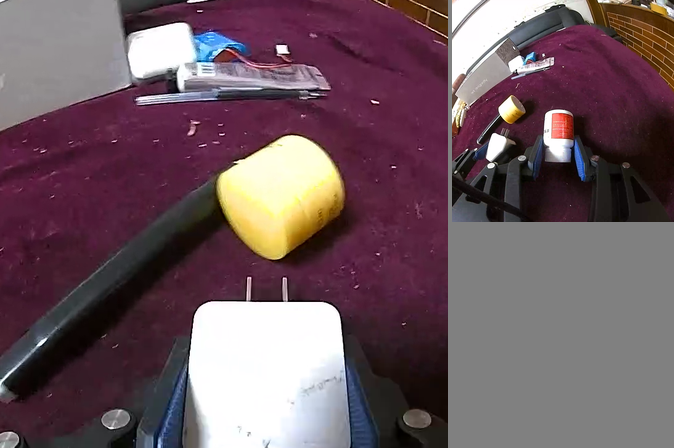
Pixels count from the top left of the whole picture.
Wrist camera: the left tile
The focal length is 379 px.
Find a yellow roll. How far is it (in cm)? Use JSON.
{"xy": [280, 203], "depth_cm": 12.8}
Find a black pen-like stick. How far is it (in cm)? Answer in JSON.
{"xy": [101, 292], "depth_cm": 13.0}
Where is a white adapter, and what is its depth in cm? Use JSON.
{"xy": [163, 48], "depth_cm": 23.2}
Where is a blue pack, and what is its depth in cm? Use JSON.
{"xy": [219, 45], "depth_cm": 24.6}
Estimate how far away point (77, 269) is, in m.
0.150
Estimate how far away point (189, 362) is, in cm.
10.2
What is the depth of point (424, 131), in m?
0.215
